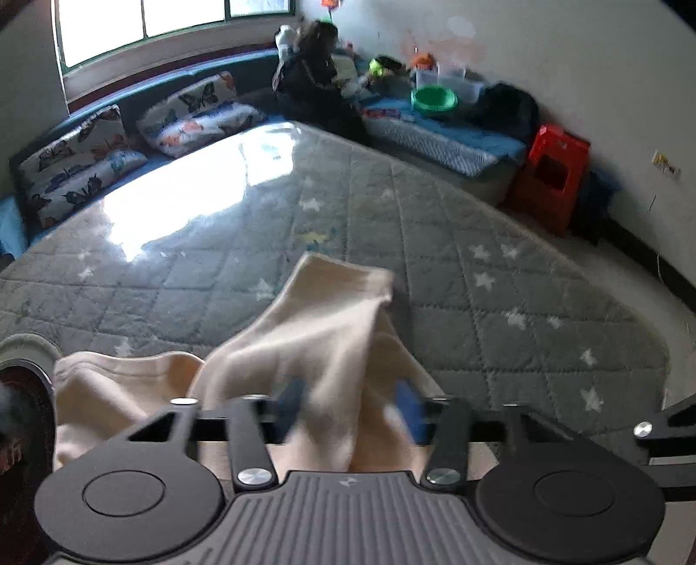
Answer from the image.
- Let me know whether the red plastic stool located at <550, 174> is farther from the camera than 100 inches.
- Nope
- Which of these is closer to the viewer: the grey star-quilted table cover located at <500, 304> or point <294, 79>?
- The grey star-quilted table cover located at <500, 304>
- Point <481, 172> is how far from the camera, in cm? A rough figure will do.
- 123 centimeters
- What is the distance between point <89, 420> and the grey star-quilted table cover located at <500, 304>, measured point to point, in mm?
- 323 millimeters
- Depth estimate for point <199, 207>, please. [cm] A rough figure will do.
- 34 centimeters
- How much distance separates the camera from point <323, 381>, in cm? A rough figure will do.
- 17 centimeters
